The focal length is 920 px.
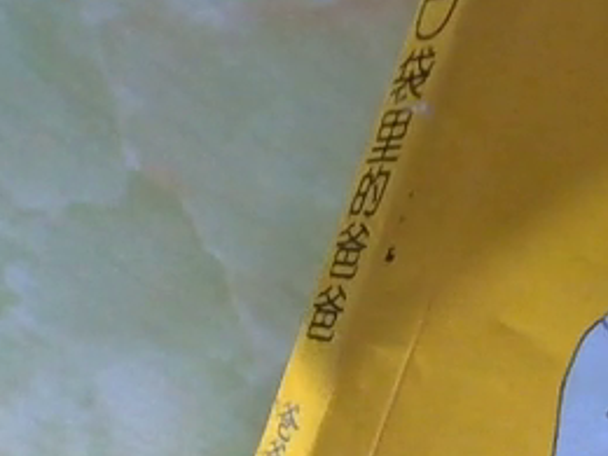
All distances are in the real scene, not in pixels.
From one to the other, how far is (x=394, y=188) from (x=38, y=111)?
0.041 metres

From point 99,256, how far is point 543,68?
0.187 feet

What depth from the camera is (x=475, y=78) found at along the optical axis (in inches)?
4.14

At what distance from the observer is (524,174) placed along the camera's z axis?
10.8 centimetres

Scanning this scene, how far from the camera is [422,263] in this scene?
0.352ft

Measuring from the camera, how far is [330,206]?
0.117 meters

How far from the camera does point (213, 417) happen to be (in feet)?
0.389

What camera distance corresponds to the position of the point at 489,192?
0.353 feet

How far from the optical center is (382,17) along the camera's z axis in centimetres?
11.5

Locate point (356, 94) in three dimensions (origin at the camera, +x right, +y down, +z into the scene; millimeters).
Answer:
(7, -17, 116)

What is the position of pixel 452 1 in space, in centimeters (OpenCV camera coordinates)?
(1.7, -2.6, 10.5)

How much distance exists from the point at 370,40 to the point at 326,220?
0.023 metres

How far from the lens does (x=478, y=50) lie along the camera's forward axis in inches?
4.12

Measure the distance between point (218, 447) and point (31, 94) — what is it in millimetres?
49

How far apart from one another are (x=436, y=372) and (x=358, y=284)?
0.049ft

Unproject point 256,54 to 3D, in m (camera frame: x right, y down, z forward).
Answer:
(-0.005, -0.021, 0.113)

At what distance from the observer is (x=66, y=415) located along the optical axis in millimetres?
115
